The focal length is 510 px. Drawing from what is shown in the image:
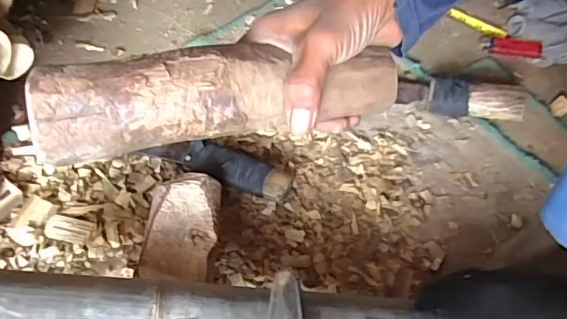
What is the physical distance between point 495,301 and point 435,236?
14.9cm

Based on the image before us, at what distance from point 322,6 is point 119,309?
0.277 m

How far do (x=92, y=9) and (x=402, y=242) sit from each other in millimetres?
543

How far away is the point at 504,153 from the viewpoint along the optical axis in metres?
0.648

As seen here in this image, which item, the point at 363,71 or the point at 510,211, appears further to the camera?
the point at 510,211

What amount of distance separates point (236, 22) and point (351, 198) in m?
0.317

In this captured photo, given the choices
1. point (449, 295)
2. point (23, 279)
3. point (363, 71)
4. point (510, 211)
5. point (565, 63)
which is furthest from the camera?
point (565, 63)

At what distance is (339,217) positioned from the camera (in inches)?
23.08

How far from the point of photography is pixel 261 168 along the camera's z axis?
0.580 meters

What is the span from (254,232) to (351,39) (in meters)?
0.289

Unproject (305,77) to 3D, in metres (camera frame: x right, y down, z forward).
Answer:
(0.014, -0.053, 0.327)

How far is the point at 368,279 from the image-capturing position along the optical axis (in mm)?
550

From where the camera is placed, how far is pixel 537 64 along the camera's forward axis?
2.372 ft

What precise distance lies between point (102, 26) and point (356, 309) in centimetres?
53.8

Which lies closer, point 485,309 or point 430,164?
point 485,309

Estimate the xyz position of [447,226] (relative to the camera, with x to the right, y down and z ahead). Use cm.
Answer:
(18.3, 7.5, 59.5)

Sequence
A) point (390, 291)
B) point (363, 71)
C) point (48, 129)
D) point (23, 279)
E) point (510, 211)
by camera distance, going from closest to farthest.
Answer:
point (48, 129) → point (363, 71) → point (23, 279) → point (390, 291) → point (510, 211)

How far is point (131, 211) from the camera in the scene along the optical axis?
563 millimetres

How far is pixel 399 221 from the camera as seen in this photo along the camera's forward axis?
592mm

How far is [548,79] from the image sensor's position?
72.1 centimetres

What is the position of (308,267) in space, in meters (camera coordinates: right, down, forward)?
(0.025, 0.115, 0.550)

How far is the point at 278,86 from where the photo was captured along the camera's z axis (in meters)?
0.341

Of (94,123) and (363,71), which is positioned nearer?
(94,123)
